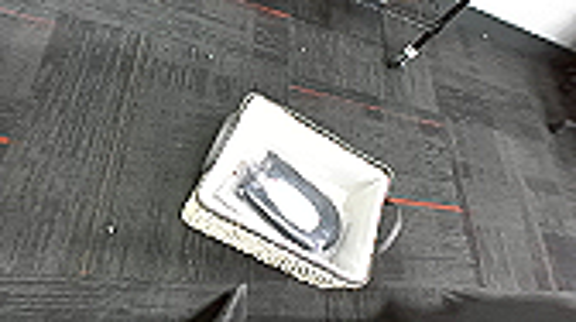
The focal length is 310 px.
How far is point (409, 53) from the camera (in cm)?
110.3
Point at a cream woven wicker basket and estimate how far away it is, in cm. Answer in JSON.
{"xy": [255, 251], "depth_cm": 67.5}
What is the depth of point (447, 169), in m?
1.081
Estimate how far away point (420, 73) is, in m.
1.230
